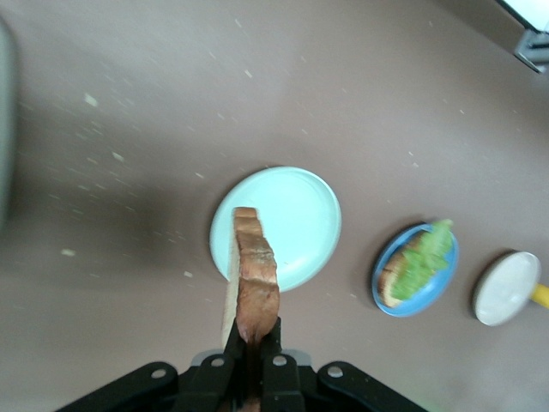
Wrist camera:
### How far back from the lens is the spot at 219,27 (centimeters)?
Around 38.3 centimeters.

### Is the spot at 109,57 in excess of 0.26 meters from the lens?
Yes.

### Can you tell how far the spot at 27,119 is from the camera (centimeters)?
Around 34.5 centimeters.

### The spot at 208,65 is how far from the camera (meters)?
Around 0.393 meters.

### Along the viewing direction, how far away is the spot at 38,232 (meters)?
Around 0.387 meters.

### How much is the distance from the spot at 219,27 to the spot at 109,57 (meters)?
Around 0.126 meters.

